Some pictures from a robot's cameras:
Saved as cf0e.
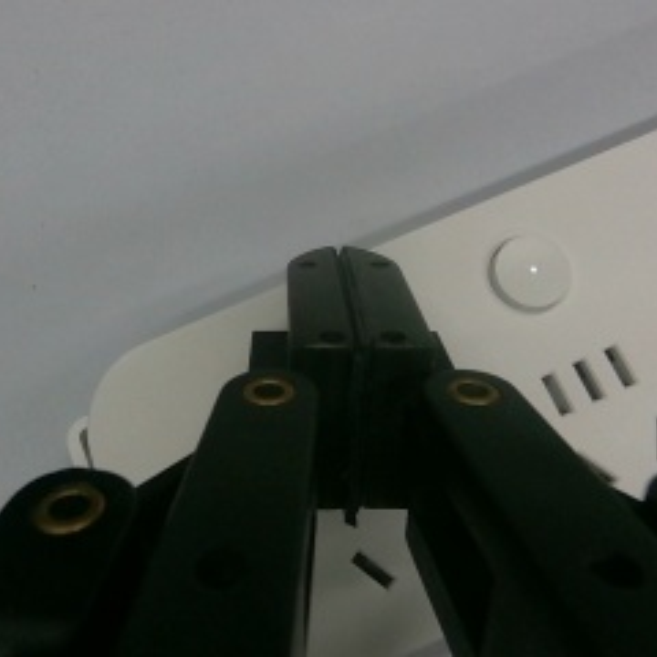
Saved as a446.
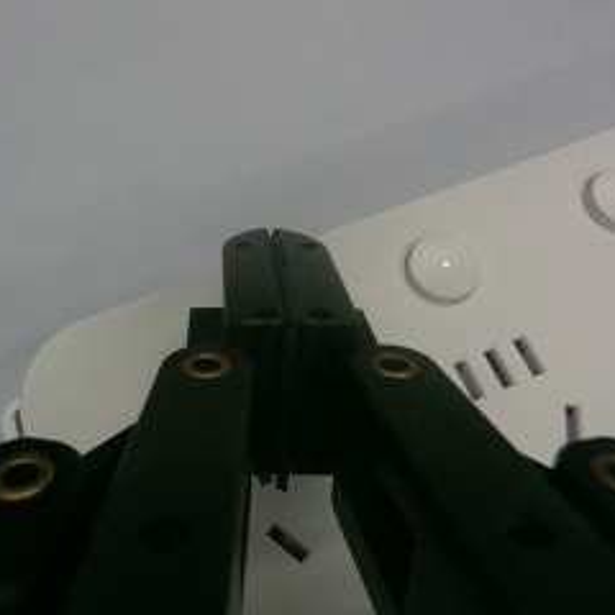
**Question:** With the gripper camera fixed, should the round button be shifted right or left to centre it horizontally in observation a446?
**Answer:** left

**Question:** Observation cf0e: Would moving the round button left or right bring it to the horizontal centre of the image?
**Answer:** left

